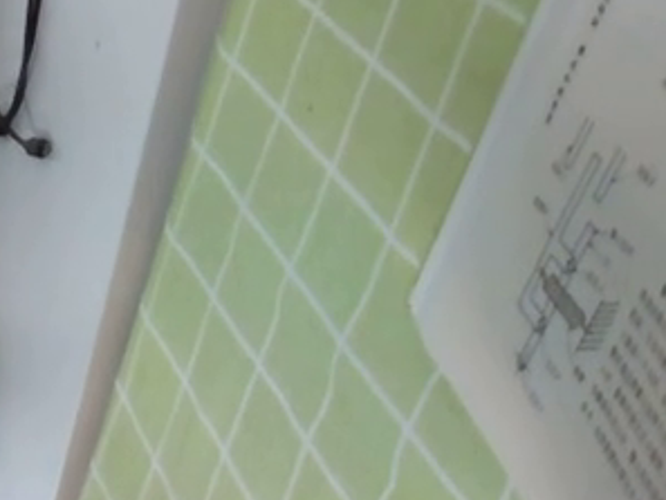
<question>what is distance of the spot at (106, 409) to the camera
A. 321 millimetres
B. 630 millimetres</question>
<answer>B</answer>
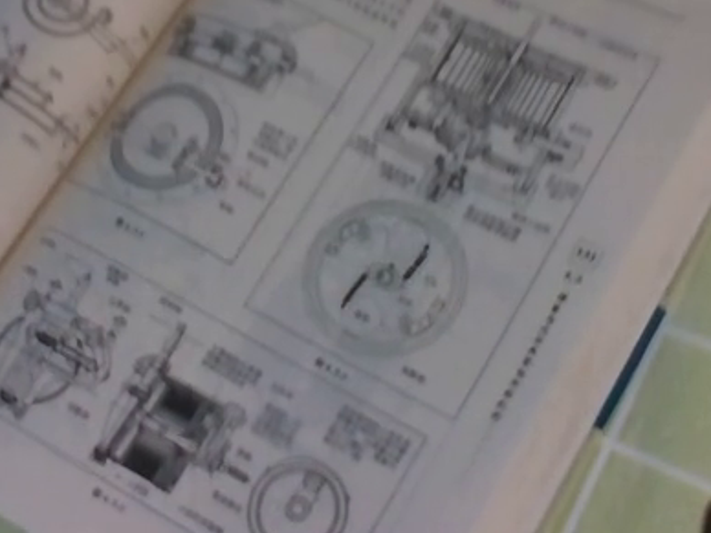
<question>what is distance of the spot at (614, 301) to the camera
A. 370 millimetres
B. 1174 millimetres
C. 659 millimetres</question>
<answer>A</answer>
